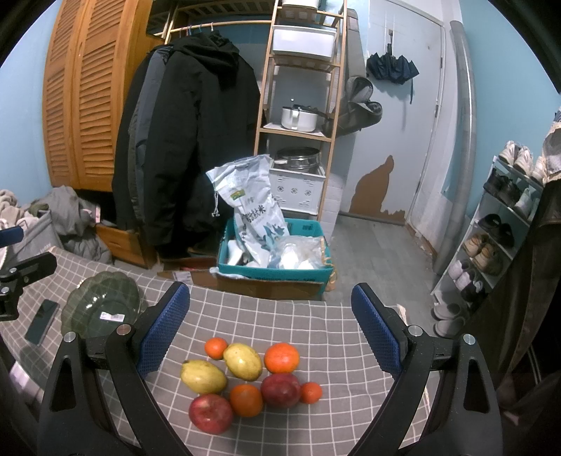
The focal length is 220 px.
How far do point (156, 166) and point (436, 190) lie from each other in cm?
184.8

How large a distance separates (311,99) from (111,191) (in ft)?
3.436

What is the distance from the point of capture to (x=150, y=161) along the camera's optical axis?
57.4 centimetres

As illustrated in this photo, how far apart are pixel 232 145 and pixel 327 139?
1.157 ft

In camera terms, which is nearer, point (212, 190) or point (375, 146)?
point (212, 190)

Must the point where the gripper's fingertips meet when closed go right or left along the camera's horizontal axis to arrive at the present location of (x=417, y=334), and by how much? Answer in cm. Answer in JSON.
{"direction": "right", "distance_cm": 5.8}

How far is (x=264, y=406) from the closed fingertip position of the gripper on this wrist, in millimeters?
324

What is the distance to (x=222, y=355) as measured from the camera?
347mm

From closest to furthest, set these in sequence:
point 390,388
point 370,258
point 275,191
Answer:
point 390,388, point 275,191, point 370,258

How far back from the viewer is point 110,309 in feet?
1.298

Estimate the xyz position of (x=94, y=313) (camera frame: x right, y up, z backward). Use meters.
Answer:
(-0.441, -0.214, -0.373)

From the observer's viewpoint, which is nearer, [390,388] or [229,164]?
[390,388]

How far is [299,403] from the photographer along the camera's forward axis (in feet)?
0.977

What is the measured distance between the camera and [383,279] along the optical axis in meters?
1.125

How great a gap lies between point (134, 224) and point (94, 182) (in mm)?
355

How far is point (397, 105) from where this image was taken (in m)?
1.232

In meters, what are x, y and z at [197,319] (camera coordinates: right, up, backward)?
(-0.161, -0.203, -0.426)

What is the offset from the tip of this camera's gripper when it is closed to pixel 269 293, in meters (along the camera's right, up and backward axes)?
(-0.006, -0.174, -0.541)

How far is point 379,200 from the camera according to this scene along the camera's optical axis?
1.654m

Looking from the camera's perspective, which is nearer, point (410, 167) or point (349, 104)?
point (349, 104)

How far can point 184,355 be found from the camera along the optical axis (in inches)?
13.65

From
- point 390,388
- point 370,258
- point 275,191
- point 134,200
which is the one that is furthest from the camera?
point 370,258

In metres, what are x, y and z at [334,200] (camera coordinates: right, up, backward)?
(0.363, 0.153, -1.203)

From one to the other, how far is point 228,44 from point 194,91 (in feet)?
1.124

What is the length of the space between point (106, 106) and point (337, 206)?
1.279 metres

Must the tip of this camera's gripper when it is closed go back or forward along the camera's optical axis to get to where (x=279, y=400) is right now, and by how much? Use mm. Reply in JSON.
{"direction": "forward", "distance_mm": 130}

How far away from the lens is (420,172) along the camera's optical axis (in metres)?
1.472
